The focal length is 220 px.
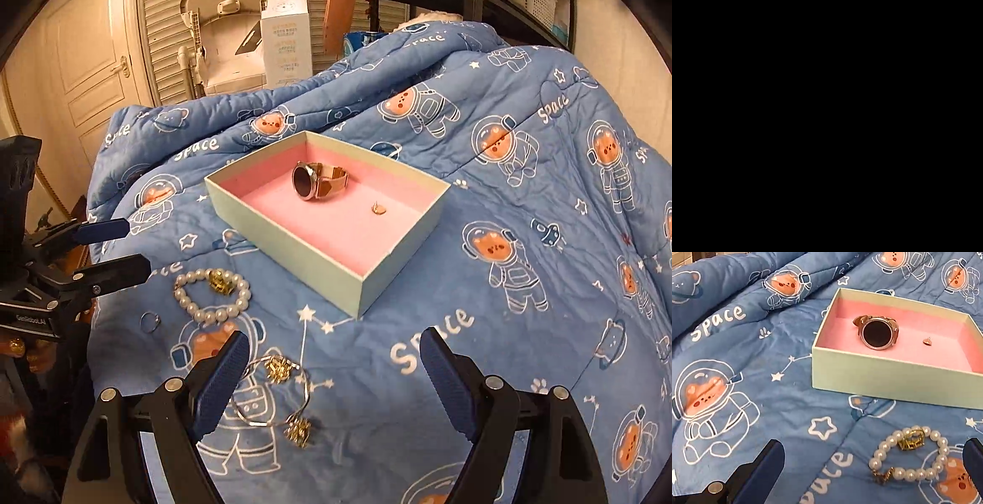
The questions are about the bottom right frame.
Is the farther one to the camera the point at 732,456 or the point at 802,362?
the point at 802,362

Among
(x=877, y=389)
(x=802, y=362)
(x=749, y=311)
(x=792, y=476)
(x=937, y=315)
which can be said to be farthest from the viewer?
(x=937, y=315)

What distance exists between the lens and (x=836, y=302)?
286mm

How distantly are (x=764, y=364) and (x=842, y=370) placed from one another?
0.087 meters

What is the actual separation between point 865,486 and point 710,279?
0.271 metres

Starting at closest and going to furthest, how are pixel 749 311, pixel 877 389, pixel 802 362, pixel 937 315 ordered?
pixel 877 389 → pixel 802 362 → pixel 749 311 → pixel 937 315

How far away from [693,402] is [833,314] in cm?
19.6

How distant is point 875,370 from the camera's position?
7.47 inches

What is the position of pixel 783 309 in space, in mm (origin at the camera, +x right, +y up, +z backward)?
(-68, 99, -315)

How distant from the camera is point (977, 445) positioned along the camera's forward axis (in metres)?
0.084

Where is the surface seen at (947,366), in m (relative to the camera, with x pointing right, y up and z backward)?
(0.153, 0.014, -0.254)

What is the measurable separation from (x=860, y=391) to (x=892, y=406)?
34mm

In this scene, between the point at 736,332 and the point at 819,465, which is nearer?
the point at 819,465

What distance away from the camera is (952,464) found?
0.513 feet

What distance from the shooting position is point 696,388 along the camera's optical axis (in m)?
0.187

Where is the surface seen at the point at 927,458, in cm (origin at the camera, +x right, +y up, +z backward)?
(8.0, -6.9, -16.3)

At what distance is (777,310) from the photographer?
31.3 centimetres

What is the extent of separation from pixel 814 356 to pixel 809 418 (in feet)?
0.177

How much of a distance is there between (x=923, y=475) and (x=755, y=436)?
5.23 inches

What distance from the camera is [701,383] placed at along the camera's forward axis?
19.1cm

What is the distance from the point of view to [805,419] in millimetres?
187

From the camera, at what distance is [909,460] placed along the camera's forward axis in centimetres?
16.3
